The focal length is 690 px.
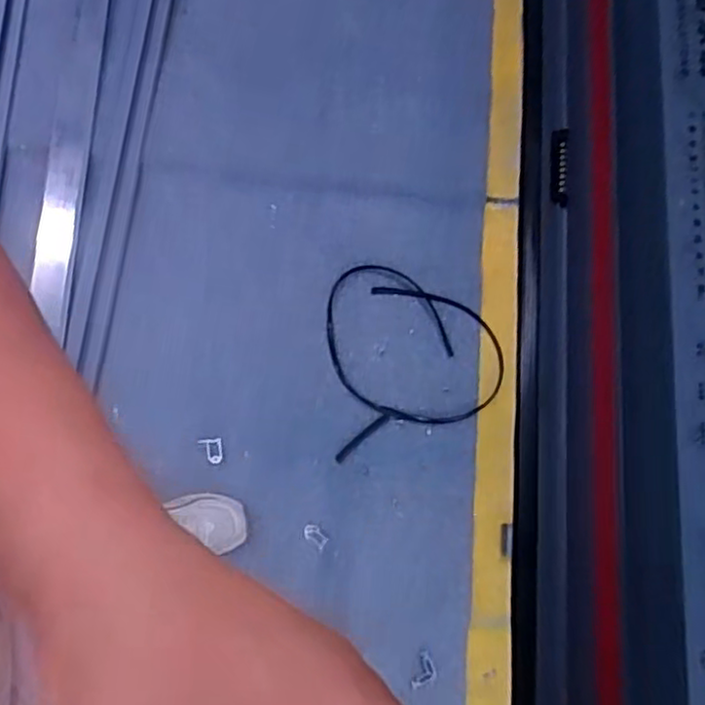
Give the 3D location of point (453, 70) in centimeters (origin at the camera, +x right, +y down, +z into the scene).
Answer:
(24.4, -68.3, 167.1)

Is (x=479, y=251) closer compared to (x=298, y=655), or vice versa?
(x=298, y=655)

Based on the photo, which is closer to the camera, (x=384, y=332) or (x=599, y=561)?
(x=599, y=561)

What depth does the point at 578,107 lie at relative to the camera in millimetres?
371

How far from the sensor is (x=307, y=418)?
53.11 inches

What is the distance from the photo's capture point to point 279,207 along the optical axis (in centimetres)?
141.2

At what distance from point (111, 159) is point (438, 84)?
0.792 m

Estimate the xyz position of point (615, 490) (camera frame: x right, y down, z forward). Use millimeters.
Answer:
(131, 69, 343)

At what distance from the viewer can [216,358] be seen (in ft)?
4.626

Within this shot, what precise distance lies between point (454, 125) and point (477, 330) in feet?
1.776

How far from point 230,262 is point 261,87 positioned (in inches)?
17.20

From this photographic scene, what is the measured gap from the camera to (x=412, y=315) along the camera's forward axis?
1378 mm

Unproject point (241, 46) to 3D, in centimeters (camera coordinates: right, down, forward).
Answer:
(-25.0, -68.8, 154.8)

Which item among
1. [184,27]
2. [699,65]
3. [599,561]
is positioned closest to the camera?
[699,65]

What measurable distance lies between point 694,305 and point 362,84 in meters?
1.442

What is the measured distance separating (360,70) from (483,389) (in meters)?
0.783

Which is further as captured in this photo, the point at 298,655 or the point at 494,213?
the point at 494,213

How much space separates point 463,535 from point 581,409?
3.105 feet

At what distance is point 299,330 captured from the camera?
1389mm

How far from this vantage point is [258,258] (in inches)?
55.64

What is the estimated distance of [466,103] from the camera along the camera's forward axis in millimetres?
1644

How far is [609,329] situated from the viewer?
0.365 metres

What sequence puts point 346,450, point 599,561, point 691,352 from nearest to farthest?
1. point 691,352
2. point 599,561
3. point 346,450
